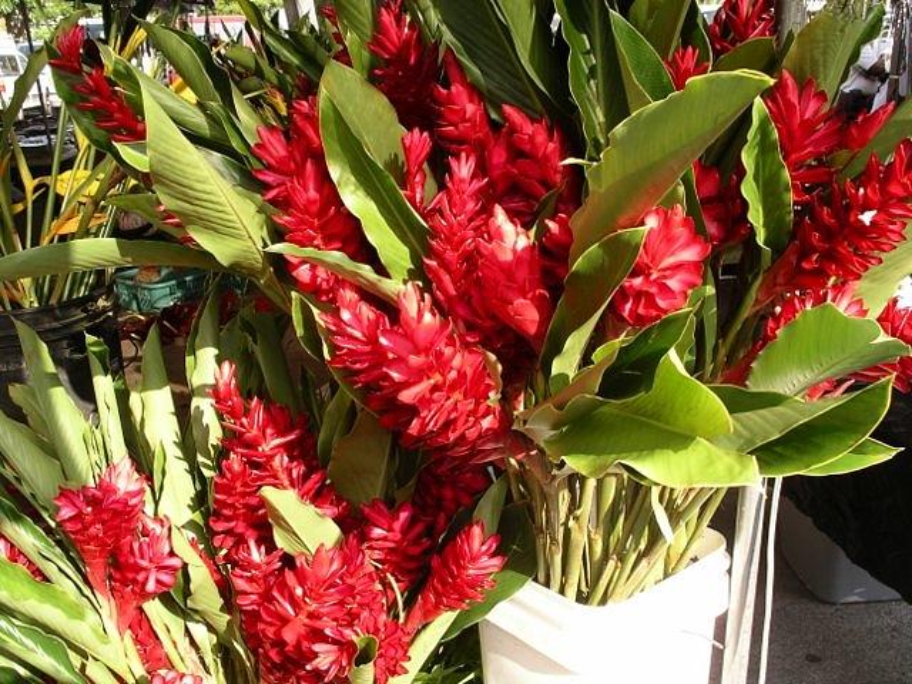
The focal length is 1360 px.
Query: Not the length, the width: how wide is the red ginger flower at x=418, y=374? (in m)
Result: approx. 0.11 m
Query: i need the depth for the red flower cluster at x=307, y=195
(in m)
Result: approx. 1.43 m
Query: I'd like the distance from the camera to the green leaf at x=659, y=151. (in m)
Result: approx. 1.26 m
